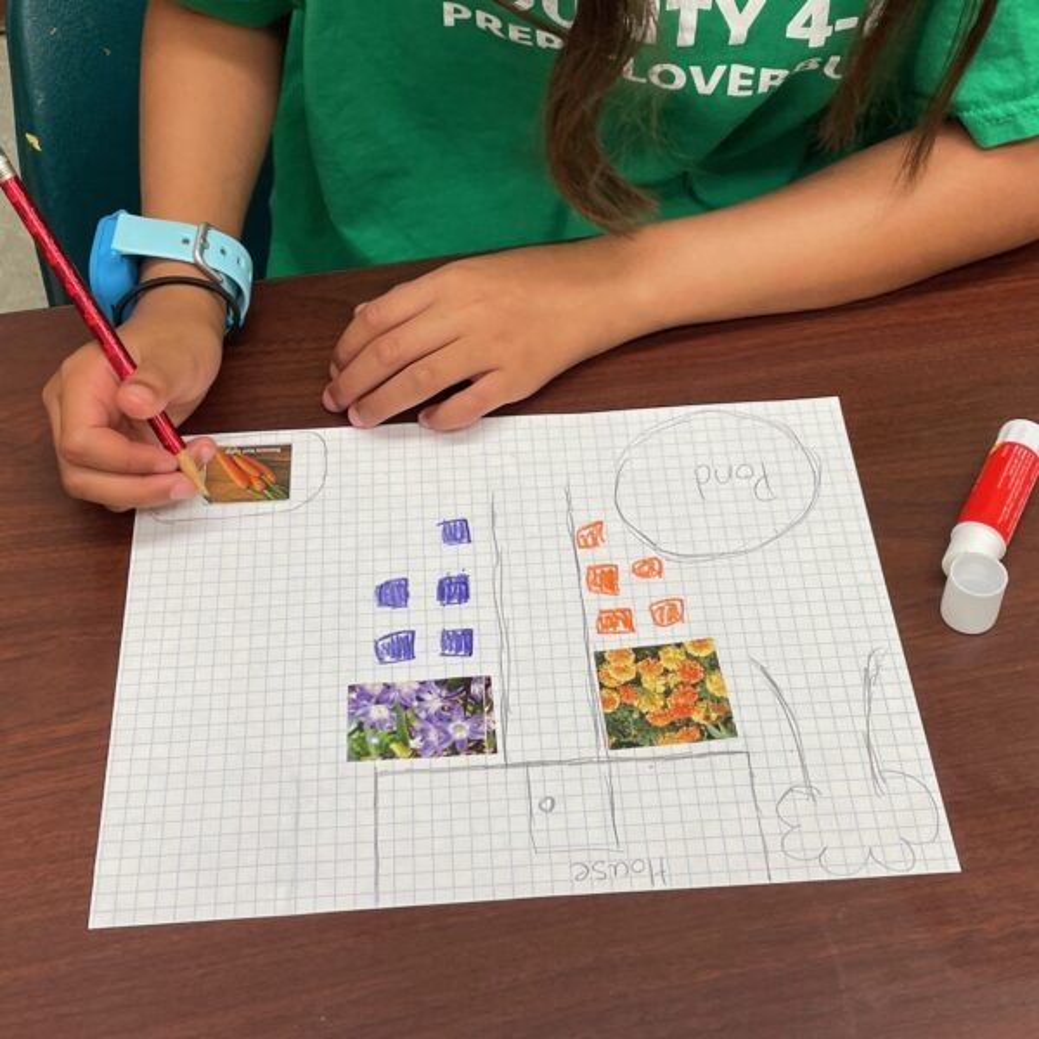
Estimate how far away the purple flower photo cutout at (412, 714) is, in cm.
50.8
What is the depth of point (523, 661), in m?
0.521
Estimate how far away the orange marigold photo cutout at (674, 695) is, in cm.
51.2
